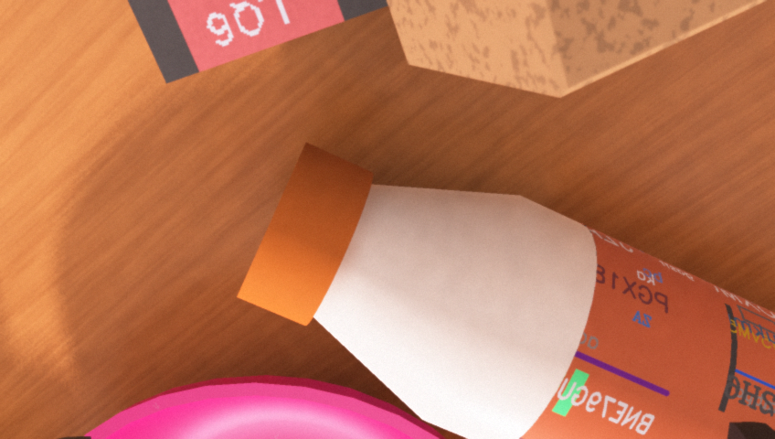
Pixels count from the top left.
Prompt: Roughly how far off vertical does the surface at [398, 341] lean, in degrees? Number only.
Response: 69

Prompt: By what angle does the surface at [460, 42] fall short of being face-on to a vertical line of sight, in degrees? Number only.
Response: 66

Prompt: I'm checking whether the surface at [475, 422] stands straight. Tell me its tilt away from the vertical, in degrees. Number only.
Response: 65

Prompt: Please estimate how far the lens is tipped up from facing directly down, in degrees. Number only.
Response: 24

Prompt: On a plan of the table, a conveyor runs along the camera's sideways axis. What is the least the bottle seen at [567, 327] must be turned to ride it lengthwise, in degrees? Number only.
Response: 25

